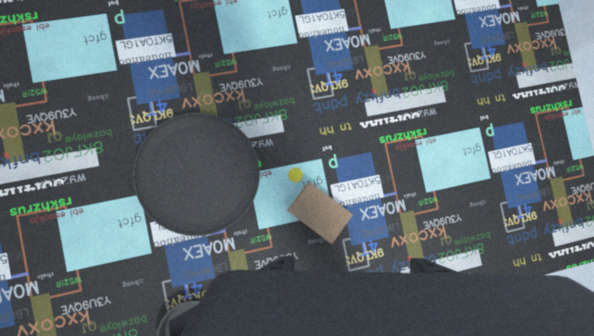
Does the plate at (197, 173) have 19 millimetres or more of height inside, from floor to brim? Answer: no
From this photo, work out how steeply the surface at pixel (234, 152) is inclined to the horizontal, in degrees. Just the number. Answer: 0
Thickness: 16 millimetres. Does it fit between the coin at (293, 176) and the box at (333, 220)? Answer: no
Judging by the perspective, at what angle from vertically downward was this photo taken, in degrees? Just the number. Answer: 8
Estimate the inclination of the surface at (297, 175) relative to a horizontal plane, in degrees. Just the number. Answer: 0
